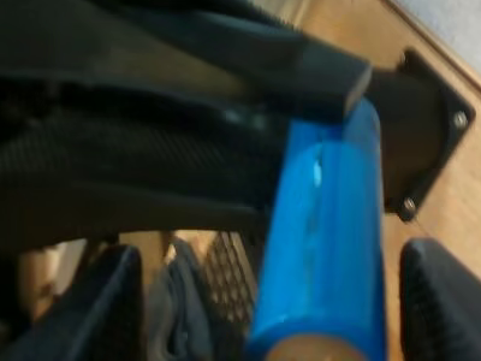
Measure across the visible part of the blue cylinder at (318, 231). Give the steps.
True size ≈ 1.7 cm
Edges: (269, 231), (380, 231)
Size in the image = 380 - 269 = 111 px
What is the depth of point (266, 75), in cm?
13.7
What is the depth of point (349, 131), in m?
0.133
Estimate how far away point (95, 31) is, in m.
0.140
